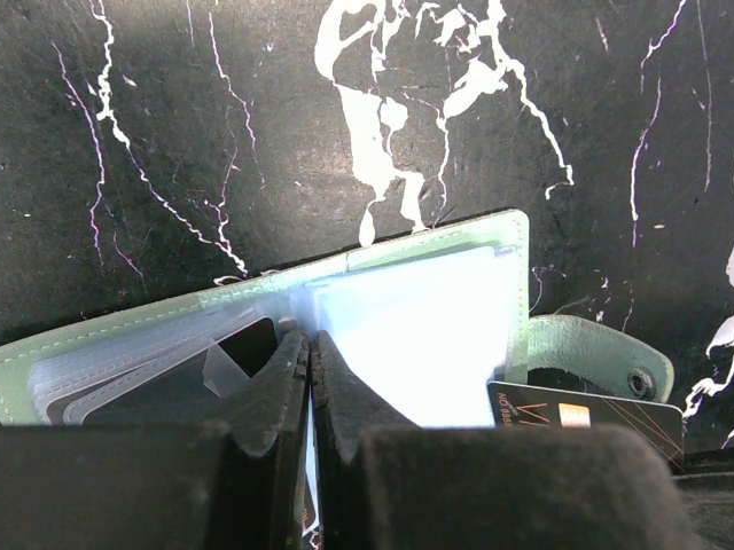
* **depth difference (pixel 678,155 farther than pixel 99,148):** 5.9 cm.
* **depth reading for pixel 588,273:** 17.8 cm.
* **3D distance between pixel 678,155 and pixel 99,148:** 17.3 cm.
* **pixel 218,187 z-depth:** 12.4 cm.
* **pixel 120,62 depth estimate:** 10.5 cm.
